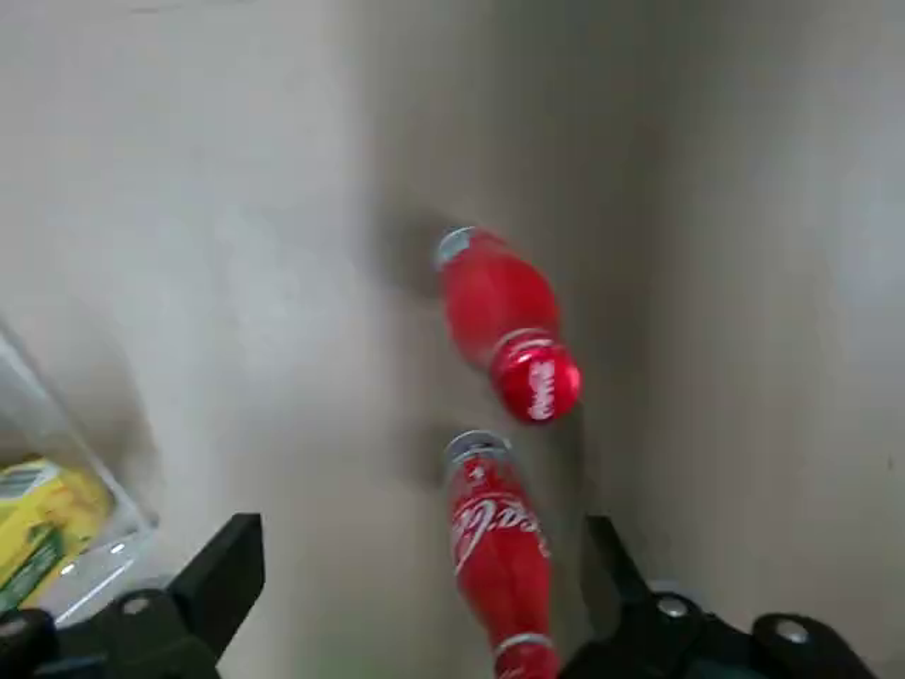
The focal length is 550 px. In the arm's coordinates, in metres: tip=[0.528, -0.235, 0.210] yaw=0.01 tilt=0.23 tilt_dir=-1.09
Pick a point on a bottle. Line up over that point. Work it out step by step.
Bottle: at (501, 558)
Spot straight below the gripper: (412, 319)
Offset right in the image ≈ 0.040 m
Offset up in the image ≈ -0.095 m
Image right, in the arm's axes = (cos(yaw), sin(yaw)) = (cos(0.01), sin(0.01)) = (1.000, 0.010)
Image up, in the arm's axes = (-sin(yaw), cos(yaw)) = (-0.010, 1.000)
Move = offset right * image right + offset up * image up = 0.040 * (1.000, 0.010) + (-0.095) * (-0.010, 1.000) = (0.041, -0.095) m
Goal = tip + move = (0.528, -0.235) + (0.041, -0.095) = (0.569, -0.330) m
Distance to move = sqrt(0.041^2 + (-0.095)^2) = 0.103 m
Lined up before moving (within 0.02 m)? 0.103 >= 0.02, so no
